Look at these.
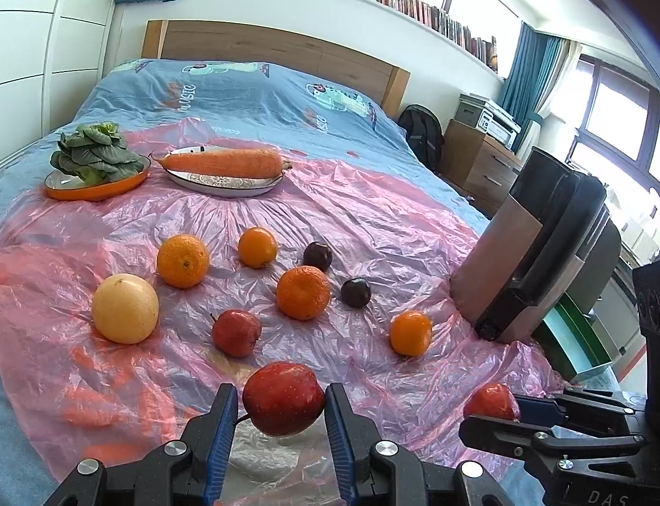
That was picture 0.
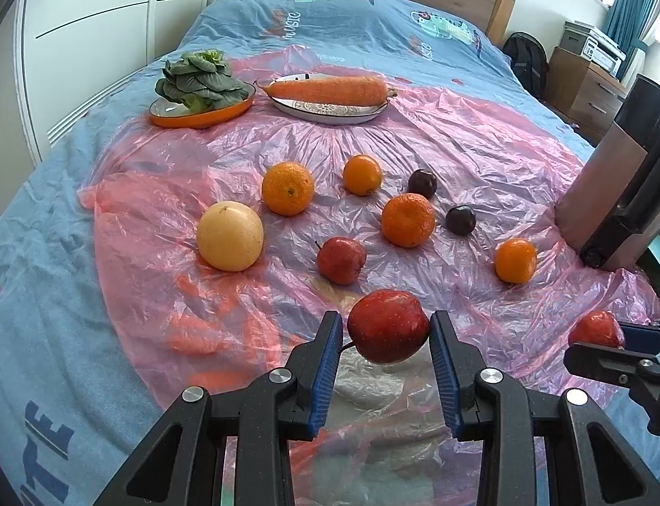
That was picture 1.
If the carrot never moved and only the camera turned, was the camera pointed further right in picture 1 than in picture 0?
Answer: no
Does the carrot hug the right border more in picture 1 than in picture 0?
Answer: yes
